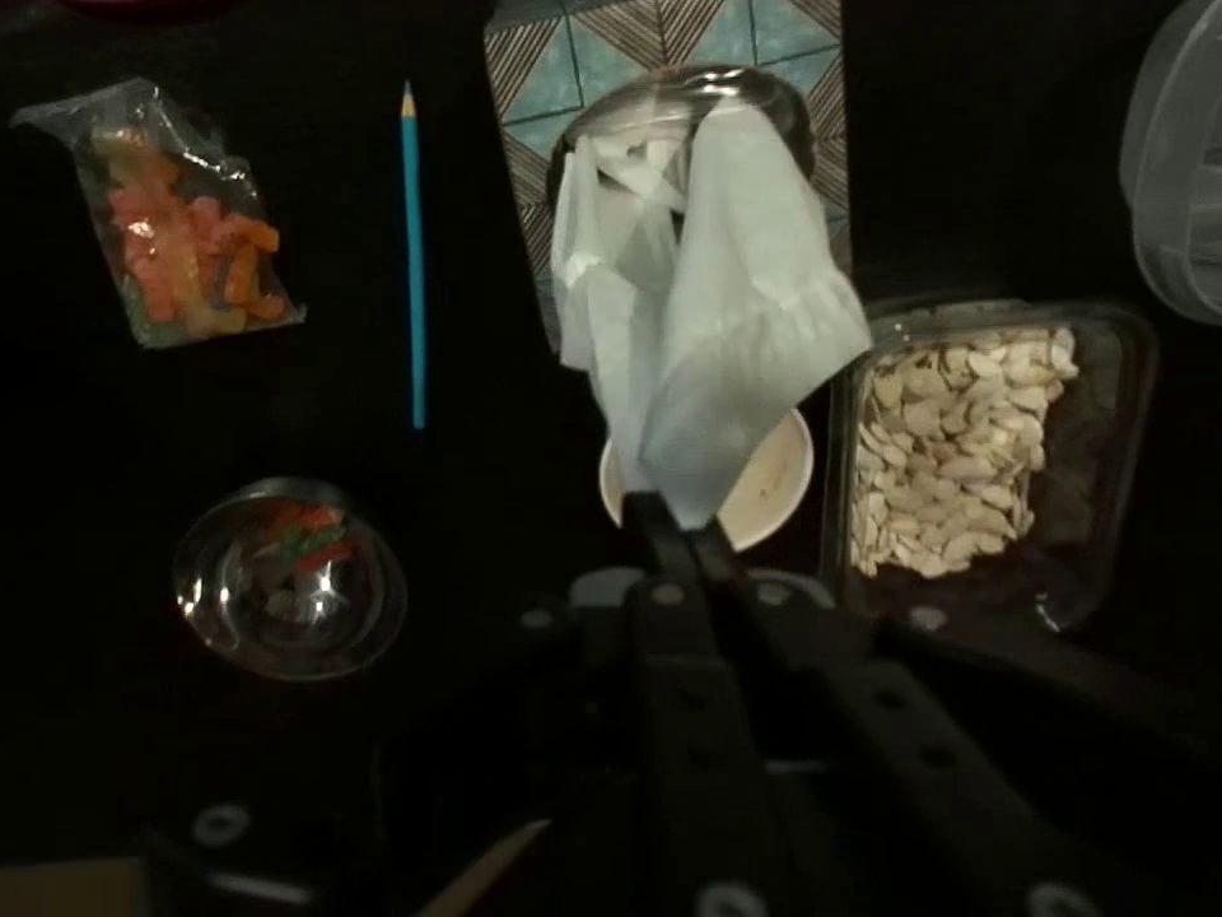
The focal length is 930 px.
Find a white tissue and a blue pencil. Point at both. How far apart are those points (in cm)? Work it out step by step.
White tissue: at (679, 371), depth ≈ 15.0 cm
Blue pencil: at (407, 110), depth ≈ 42.5 cm
Gap across the image ≈ 16.1 cm
Depth gap = 42.5 - 15.0 = 27.5 cm
Straight-line distance = √(gap across the image² + depth gap²) = √(16.1² + 27.5²) = 31.9 cm
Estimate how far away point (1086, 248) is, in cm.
45.4
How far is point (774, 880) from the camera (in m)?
0.071
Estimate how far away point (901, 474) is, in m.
0.479
